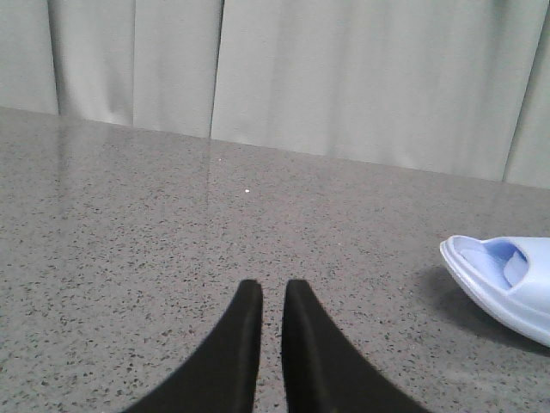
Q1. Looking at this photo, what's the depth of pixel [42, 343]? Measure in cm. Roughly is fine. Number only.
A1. 22

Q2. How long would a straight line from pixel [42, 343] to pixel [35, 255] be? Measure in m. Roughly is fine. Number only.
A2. 0.09

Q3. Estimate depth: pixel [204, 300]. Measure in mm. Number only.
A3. 272

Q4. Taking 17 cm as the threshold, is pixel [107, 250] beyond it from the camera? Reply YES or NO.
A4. YES

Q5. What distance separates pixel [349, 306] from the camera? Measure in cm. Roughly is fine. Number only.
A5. 29

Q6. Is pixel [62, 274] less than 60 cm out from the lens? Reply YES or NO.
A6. YES

